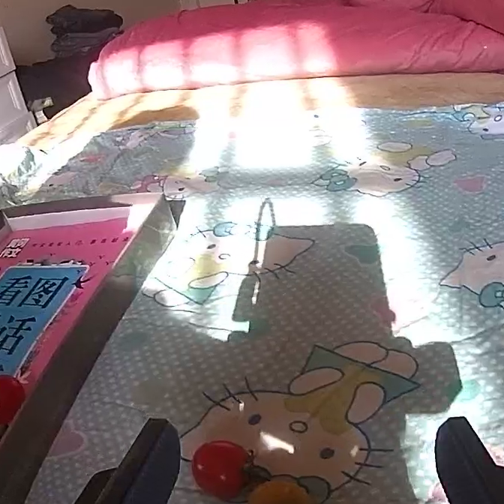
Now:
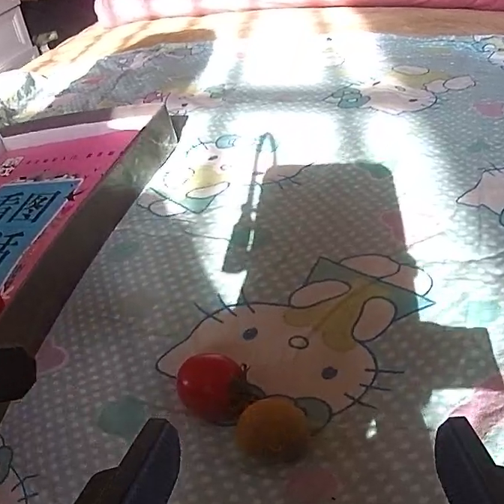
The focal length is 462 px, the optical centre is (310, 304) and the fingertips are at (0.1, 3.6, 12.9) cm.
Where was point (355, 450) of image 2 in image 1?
out of view
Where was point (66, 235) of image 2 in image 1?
[78, 326]
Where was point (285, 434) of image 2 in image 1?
out of view
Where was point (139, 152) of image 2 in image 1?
[141, 241]
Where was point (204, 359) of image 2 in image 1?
[215, 446]
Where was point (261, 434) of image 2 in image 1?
out of view
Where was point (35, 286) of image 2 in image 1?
[52, 375]
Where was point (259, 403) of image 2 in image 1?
[267, 484]
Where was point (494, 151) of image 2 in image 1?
[474, 229]
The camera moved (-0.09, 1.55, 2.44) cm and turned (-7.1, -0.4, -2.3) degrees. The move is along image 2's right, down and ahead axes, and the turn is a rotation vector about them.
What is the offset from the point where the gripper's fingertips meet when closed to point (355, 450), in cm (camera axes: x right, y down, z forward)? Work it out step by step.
Match in image 1: out of view, so can't triangulate
Estimated depth ≈ 16.7 cm
Right of the camera ≈ 1.7 cm
Down from the camera ≈ 5.5 cm
From the fingertips = (right, down, depth) − fingertips = (1.7, 5.5, 16.7) − (0.1, 3.6, 12.9) = (1.6, 1.9, 3.8) cm
Between the fingers? no
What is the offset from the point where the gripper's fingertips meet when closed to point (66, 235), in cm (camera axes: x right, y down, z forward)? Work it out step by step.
Match in image 1: (78, 326)
Lens distortion: too large to triangulate
Estimated depth ≈ 23.6 cm
Right of the camera ≈ -14.0 cm
Down from the camera ≈ -3.9 cm
From the fingertips = (right, down, depth) − fingertips = (-14.0, -3.9, 23.6) − (0.1, 3.6, 12.9) = (-14.1, -7.5, 10.7) cm
Between the fingers? no
